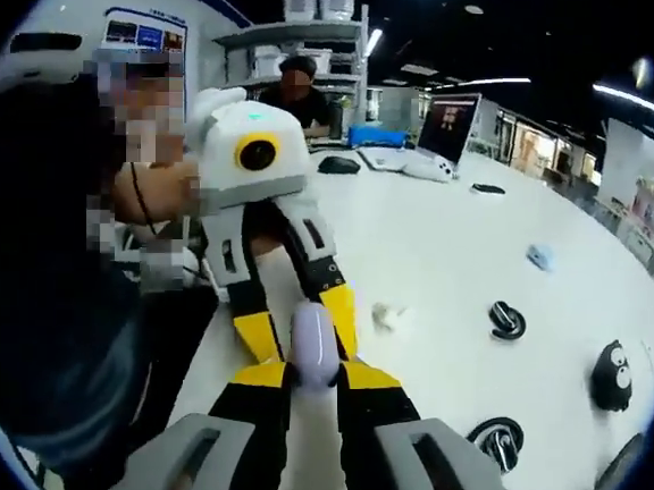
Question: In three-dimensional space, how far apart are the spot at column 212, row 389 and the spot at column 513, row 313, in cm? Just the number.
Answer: 24.9

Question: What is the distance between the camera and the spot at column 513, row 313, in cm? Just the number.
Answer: 16.2

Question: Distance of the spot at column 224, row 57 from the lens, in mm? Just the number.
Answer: 1845

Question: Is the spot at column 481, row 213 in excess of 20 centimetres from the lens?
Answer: Yes.

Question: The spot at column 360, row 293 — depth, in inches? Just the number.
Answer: 8.1

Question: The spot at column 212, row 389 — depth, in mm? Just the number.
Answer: 121

